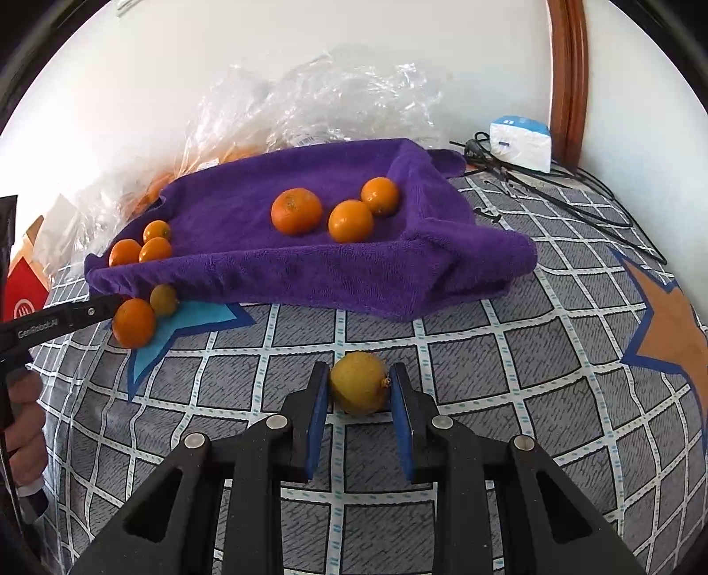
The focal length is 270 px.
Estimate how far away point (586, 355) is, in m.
0.106
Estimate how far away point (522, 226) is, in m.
0.192
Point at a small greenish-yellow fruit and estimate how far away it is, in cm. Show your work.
Pixel: (359, 382)
Edge pixels: (349, 352), (369, 413)
Size in pixels = sqrt((369 - 349)**2 + (413 - 352)**2) = 64 px
Actual size ~ 2.7 cm
Distance from the camera = focal length * actual size / size in pixels = 270 * 2.7 / 64 = 11.4 cm
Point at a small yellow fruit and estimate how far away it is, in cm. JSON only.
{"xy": [163, 298], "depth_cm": 16.3}
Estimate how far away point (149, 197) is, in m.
0.349
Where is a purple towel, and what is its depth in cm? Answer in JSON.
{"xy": [426, 258], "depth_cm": 13.1}
